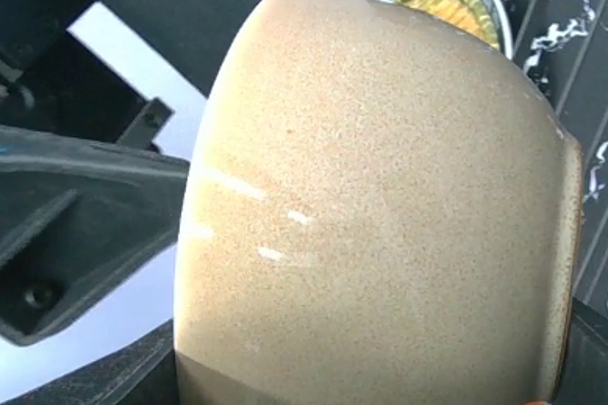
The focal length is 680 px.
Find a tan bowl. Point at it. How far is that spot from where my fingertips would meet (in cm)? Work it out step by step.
Where the fingertips would meet: at (389, 309), depth ≈ 14.9 cm
Tan bowl: at (380, 216), depth ≈ 10.7 cm
Ahead = object depth − fingertip depth = 10.7 − 14.9 = -4.2 cm
Right of the fingertips ≈ -0.1 cm
Down from the fingertips ≈ -2.0 cm
Straight-line distance = √(ahead² + right² + down²) = √((-4.2)² + (-0.1)² + (-2.0)²) = 4.7 cm
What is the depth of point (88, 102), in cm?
22.4
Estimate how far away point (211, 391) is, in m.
0.110
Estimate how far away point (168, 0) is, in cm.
21.3
